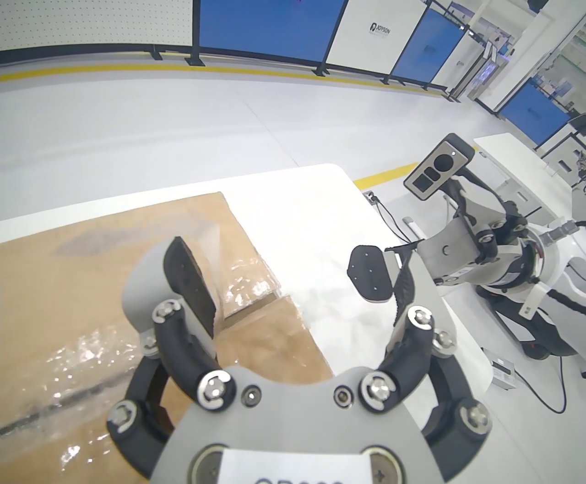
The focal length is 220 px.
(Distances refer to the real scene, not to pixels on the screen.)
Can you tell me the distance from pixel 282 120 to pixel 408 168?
4.042 ft

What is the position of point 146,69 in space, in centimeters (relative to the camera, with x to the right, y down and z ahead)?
(-112.9, -128.5, 153.0)

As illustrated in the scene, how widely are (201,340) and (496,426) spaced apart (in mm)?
1593

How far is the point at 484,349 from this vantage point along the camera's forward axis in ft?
3.73

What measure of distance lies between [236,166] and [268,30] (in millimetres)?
1560

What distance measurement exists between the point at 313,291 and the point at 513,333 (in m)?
1.76

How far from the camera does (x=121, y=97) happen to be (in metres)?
1.32

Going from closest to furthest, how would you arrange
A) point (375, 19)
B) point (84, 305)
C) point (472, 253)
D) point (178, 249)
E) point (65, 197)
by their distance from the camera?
point (178, 249) → point (84, 305) → point (472, 253) → point (65, 197) → point (375, 19)

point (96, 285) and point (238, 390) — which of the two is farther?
point (96, 285)

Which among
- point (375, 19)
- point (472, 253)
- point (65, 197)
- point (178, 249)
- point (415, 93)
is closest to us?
point (178, 249)

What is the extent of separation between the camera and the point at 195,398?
6.1 cm

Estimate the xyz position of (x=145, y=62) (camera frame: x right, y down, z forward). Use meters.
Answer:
(-1.167, -1.376, 1.563)

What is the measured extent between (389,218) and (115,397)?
1639 millimetres

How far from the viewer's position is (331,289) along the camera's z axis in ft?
1.27

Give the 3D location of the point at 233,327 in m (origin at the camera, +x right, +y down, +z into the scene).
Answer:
(-0.047, 0.062, 0.159)

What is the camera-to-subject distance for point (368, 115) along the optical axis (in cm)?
235.6

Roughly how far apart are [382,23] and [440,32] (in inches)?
47.80

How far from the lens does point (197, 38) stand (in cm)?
164.6

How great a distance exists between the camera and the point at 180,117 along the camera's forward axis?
54.98 inches

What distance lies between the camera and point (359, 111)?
2.33 m

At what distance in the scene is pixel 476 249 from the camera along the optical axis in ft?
0.55

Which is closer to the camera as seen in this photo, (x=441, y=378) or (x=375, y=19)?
(x=441, y=378)

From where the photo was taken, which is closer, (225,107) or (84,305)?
(84,305)
